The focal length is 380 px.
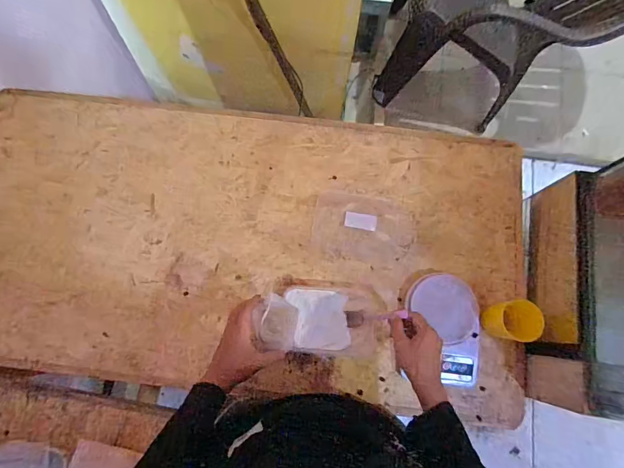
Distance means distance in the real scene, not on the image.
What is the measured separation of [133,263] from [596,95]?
7.414 feet

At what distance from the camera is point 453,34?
1272mm

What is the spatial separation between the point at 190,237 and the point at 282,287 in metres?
0.213

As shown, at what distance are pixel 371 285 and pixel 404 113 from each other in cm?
122.8

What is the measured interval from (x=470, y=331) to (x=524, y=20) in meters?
1.104

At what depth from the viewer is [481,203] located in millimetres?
807

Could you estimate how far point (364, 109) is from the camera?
167.9 centimetres

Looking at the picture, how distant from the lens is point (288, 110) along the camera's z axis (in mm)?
1421

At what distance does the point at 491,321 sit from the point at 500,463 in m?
0.978

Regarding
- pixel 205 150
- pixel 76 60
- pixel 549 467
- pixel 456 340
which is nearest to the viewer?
pixel 456 340

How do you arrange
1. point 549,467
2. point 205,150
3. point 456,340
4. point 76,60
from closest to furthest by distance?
1. point 456,340
2. point 205,150
3. point 76,60
4. point 549,467

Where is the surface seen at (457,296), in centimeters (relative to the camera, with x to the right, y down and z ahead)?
(27.1, 11.8, 72.4)

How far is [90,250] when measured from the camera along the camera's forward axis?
2.503 ft

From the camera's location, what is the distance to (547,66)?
1.646 m

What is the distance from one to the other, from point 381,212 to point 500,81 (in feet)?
3.189

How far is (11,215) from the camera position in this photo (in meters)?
0.780

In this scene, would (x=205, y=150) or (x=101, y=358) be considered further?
(x=205, y=150)

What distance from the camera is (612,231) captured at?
25.44 inches

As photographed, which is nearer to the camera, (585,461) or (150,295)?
(150,295)

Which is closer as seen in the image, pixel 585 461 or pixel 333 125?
pixel 333 125

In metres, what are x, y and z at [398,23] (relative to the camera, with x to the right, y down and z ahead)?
(0.363, -0.886, 1.624)

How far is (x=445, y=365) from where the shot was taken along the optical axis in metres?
0.717

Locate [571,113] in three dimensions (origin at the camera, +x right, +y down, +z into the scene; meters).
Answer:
(1.098, -0.510, 1.654)
